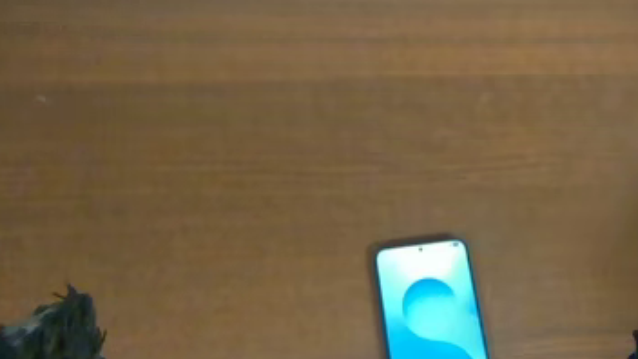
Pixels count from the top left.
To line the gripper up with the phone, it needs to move 42 mm to the right.
